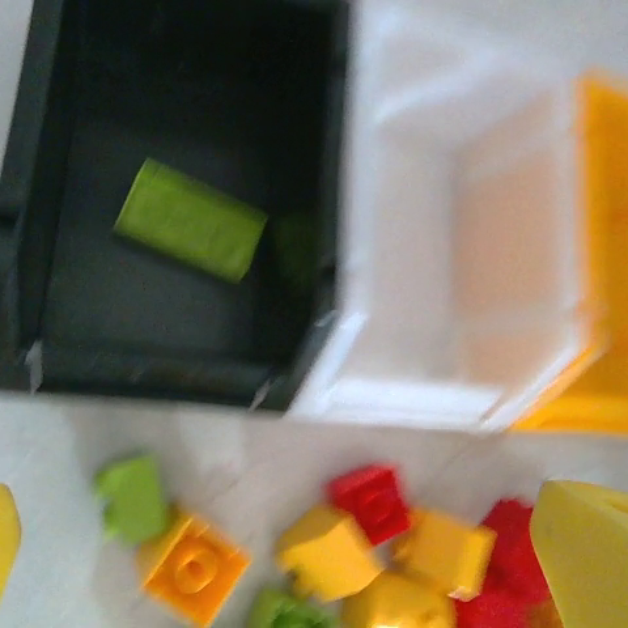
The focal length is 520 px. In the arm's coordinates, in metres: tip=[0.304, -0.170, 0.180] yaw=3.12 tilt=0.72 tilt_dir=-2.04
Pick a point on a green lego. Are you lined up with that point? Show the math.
Green lego: pixel (136, 516)
Where the gripper would land if lowered vertically: (149, 451)
Gap right in the picture ≈ -0.009 m
Gap up in the picture ≈ -0.023 m
Picture right, in the arm's axes = (cos(yaw), sin(yaw)) = (cos(3.12), sin(3.12)) = (-1.000, 0.022)
Picture up, in the arm's axes = (-sin(yaw), cos(yaw)) = (-0.022, -1.000)
Move = gap right × picture right + gap up × picture up = -0.009 × (-1.000, 0.022) + (-0.023) × (-0.022, -1.000) = (0.010, 0.023) m
Goal = tip + move = (0.304, -0.170) + (0.010, 0.023) = (0.314, -0.147) m
Distance to move = √(0.010² + 0.023²) = 0.025 m
Lined up (within 0.02 m)? 0.025 ≥ 0.02, so no
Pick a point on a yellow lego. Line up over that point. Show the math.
Yellow lego: pixel (327, 552)
Where the gripper would land if lowered vertically: (149, 451)
Gap right in the picture ≈ 0.077 m
Gap up in the picture ≈ -0.045 m
Picture right, in the arm's axes = (cos(yaw), sin(yaw)) = (cos(3.12), sin(3.12)) = (-1.000, 0.022)
Picture up, in the arm's axes = (-sin(yaw), cos(yaw)) = (-0.022, -1.000)
Move = gap right × picture right + gap up × picture up = 0.077 × (-1.000, 0.022) + (-0.045) × (-0.022, -1.000) = (-0.076, 0.047) m
Goal = tip + move = (0.304, -0.170) + (-0.076, 0.047) = (0.228, -0.123) m
Distance to move = √((-0.076)² + 0.047²) = 0.089 m
Lined up before the move (within 0.02 m)? 0.089 ≥ 0.02, so no
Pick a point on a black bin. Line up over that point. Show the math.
Black bin: pixel (223, 90)
Where the gripper would land if lowered vertically: (149, 451)
Gap right in the picture ≈ 0.029 m
Gap up in the picture ≈ 0.185 m
Picture right, in the arm's axes = (cos(yaw), sin(yaw)) = (cos(3.12), sin(3.12)) = (-1.000, 0.022)
Picture up, in the arm's axes = (-sin(yaw), cos(yaw)) = (-0.022, -1.000)
Move = gap right × picture right + gap up × picture up = 0.029 × (-1.000, 0.022) + 0.185 × (-0.022, -1.000) = (-0.033, -0.184) m
Goal = tip + move = (0.304, -0.170) + (-0.033, -0.184) = (0.271, -0.354) m
Distance to move = √((-0.033)² + (-0.184)²) = 0.187 m
Lined up before the move (within 0.02 m)? 0.187 ≥ 0.02, so no
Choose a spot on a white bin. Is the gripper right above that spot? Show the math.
White bin: pixel (462, 321)
Where the gripper would land if lowered vertically: (149, 451)
Gap right in the picture ≈ 0.169 m
Gap up in the picture ≈ 0.068 m
Picture right, in the arm's axes = (cos(yaw), sin(yaw)) = (cos(3.12), sin(3.12)) = (-1.000, 0.022)
Picture up, in the arm's axes = (-sin(yaw), cos(yaw)) = (-0.022, -1.000)
Move = gap right × picture right + gap up × picture up = 0.169 × (-1.000, 0.022) + 0.068 × (-0.022, -1.000) = (-0.170, -0.064) m
Goal = tip + move = (0.304, -0.170) + (-0.170, -0.064) = (0.134, -0.234) m
Distance to move = √((-0.170)² + (-0.064)²) = 0.182 m
Lined up (within 0.02 m)? 0.182 ≥ 0.02, so no
